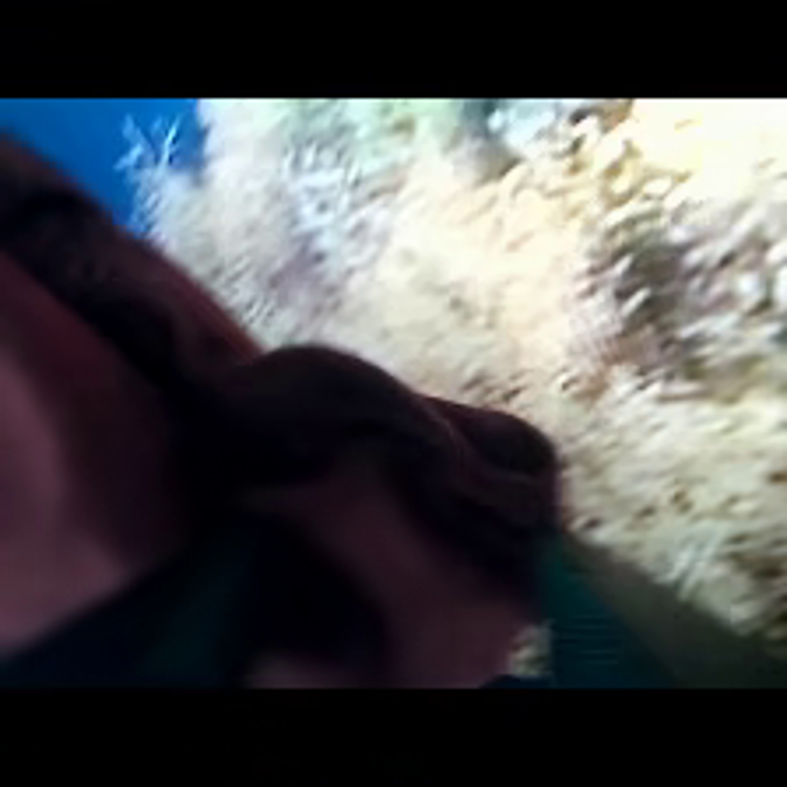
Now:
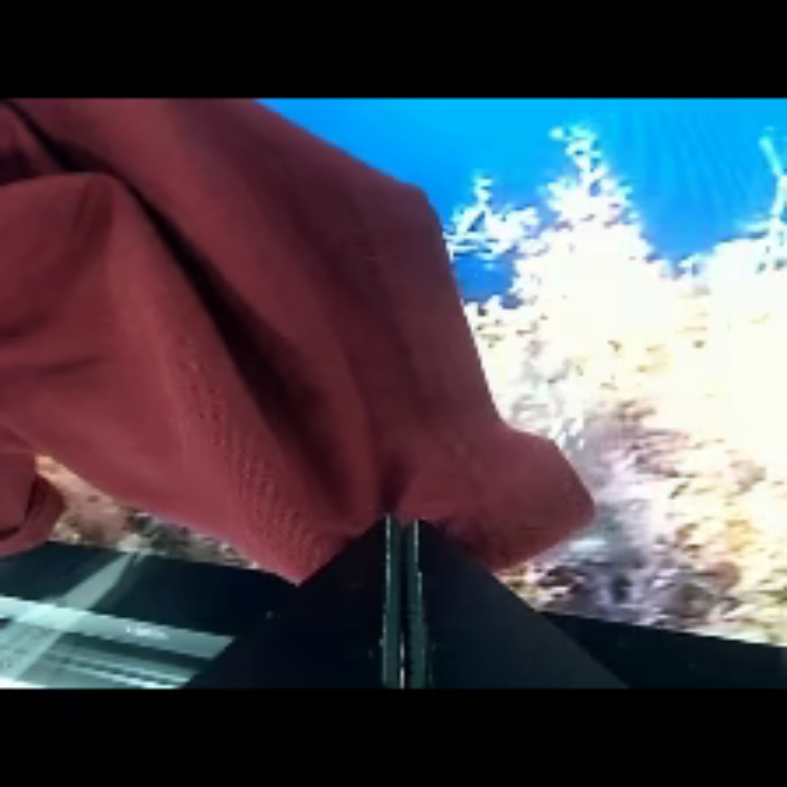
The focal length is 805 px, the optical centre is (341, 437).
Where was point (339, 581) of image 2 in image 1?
on the gripper
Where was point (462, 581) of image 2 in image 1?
on the gripper
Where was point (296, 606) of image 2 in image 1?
on the gripper
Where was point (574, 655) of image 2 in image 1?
on the gripper
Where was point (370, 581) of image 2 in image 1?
on the gripper
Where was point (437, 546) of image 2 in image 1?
on the gripper
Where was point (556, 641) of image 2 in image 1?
on the gripper
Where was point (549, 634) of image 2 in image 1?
on the gripper
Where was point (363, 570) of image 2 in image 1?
on the gripper
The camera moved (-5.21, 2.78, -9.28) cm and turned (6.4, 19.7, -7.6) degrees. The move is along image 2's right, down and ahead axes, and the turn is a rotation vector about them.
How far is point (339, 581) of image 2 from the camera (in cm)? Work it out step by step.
Match in image 1: it moves with the camera, so can't triangulate
Depth ≈ 13.7 cm
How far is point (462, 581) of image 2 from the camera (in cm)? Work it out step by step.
Match in image 1: it moves with the camera, so can't triangulate
Depth ≈ 13.8 cm
